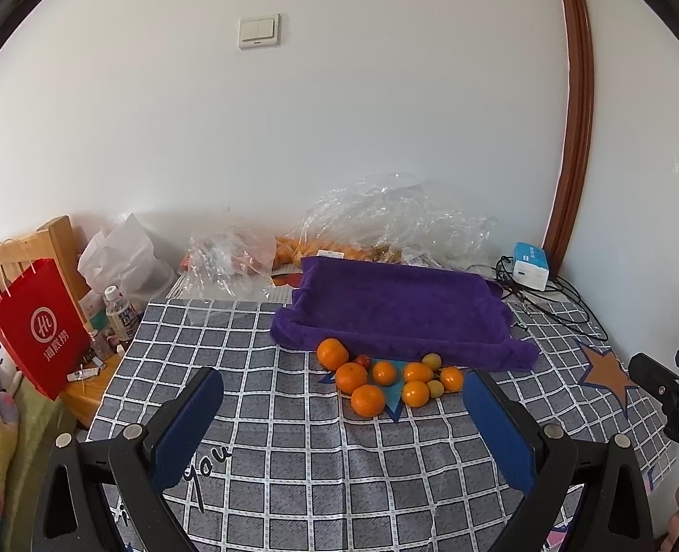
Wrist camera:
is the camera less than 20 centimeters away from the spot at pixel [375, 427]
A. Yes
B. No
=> B. No
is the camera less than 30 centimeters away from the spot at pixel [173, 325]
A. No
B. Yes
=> A. No
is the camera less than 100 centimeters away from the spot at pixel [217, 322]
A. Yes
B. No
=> A. Yes
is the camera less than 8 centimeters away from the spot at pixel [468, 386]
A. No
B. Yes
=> A. No
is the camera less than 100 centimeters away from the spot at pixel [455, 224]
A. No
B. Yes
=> B. Yes
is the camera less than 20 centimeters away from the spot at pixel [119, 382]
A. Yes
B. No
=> B. No
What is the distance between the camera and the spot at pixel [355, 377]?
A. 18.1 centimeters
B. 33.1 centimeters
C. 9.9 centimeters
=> B. 33.1 centimeters
